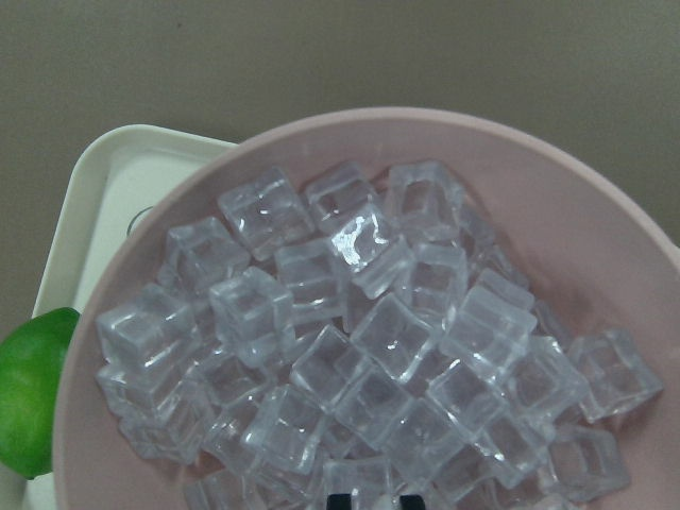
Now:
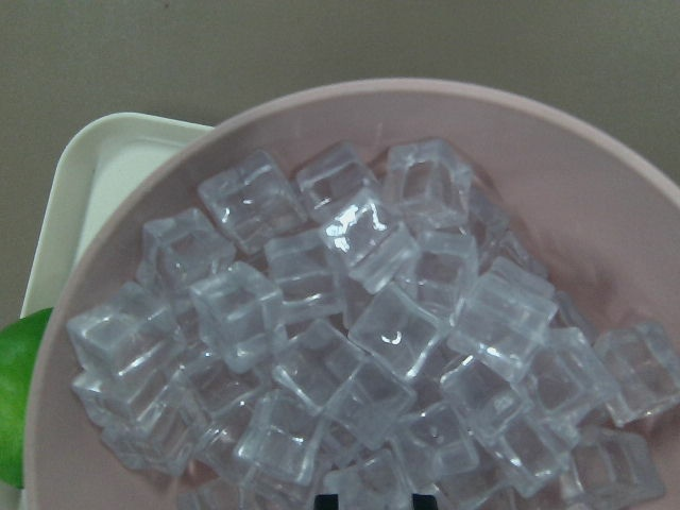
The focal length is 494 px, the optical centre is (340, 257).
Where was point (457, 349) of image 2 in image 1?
[446, 352]
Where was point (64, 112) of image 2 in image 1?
[78, 121]
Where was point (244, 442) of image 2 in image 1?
[251, 434]
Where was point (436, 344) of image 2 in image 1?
[428, 350]
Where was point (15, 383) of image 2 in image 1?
[31, 377]
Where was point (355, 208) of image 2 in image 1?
[359, 221]
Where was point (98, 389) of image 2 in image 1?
[122, 380]
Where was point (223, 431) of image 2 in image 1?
[230, 425]
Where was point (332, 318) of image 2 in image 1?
[334, 320]
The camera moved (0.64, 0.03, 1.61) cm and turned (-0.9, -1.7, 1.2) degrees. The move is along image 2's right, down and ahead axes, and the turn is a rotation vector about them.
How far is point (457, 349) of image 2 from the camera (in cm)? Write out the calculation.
Same point in image 1: (446, 352)
Lens distortion: small
With the camera's turn undone = (446, 352) rotated by (0.9, 1.7, -1.2) degrees = (463, 342)
Shift in y = 342 - 349 = -7 px, too small to triangulate
Depth: about 15.5 cm
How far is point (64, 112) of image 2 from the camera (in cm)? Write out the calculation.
Same point in image 1: (78, 121)
Lens distortion: small
With the camera's turn undone = (78, 121) rotated by (0.9, 1.7, -1.2) degrees = (93, 120)
Shift in x = 93 - 64 = 29 px
Pixels from centre = 93 - 340 = -247 px
Depth = (focal length * move right - pixels from centre * move ahead) / shift = (494 * 0.64 - (-247) * 1.61) / 29 = (316.16 - (-397.67)) / 29 = 713.83 / 29 = 24.6 cm
